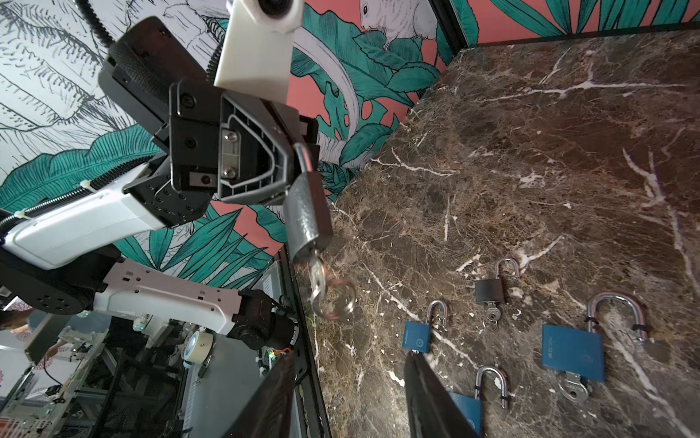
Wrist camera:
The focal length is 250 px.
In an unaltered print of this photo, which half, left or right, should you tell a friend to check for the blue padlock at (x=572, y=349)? right
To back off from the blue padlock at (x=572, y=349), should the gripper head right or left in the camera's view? left
